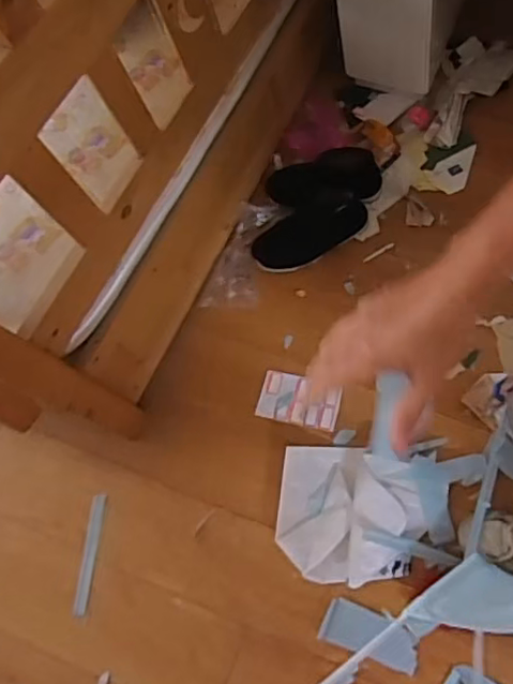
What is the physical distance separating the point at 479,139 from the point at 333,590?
3.264 ft

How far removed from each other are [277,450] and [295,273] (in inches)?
14.40

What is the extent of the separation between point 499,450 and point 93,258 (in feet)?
2.616

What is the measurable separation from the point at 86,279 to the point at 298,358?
480 mm

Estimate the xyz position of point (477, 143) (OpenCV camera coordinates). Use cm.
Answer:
(53.4, -47.9, 142.7)

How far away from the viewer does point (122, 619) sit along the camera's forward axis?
1.332 m

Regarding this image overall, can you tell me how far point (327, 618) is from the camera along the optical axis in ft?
4.049

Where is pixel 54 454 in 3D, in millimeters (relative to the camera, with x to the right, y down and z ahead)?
(-367, 186, 1442)

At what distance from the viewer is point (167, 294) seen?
134.2cm

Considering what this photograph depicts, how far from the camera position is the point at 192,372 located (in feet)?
4.645

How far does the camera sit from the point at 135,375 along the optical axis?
1387mm

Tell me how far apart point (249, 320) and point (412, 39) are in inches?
30.45

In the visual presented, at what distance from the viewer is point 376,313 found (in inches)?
16.68

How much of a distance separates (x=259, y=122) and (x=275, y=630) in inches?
39.94

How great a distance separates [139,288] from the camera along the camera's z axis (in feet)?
4.108

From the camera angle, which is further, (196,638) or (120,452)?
(120,452)

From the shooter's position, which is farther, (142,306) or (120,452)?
(120,452)

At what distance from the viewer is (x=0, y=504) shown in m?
1.423

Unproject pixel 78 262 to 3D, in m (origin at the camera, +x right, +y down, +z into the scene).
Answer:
(-0.260, -0.135, 1.051)

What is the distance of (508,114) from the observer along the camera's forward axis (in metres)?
1.401
